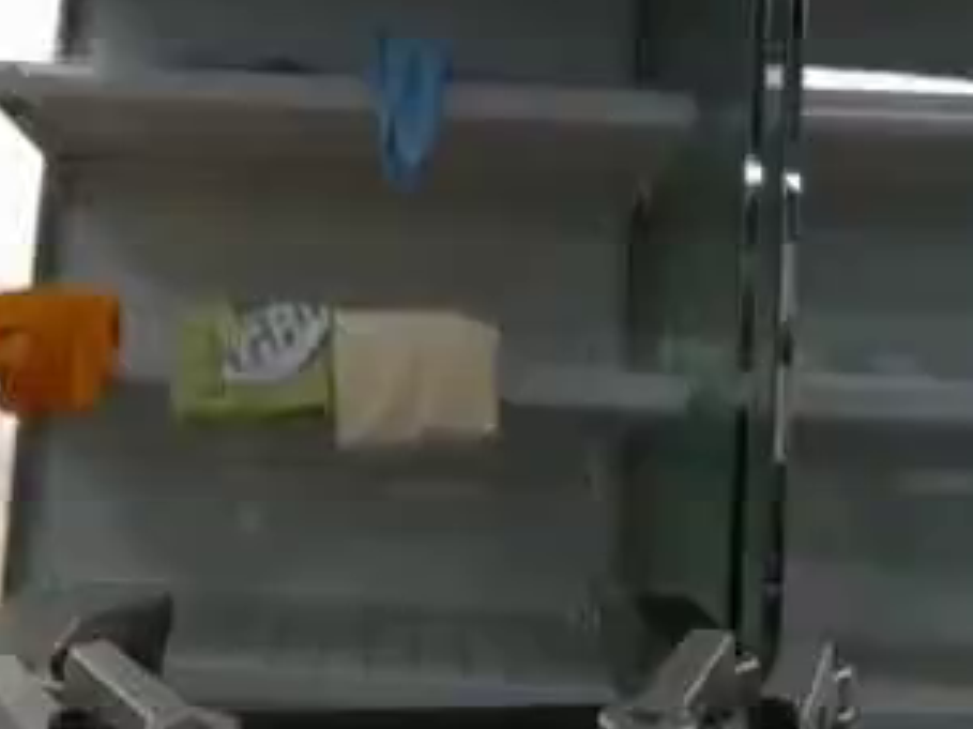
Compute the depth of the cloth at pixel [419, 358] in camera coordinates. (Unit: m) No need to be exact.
roughly 1.23 meters
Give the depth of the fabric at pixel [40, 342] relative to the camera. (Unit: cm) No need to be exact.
roughly 124 centimeters
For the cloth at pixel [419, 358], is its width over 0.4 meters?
no
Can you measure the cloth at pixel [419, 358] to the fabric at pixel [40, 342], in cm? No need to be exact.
roughly 44 centimeters
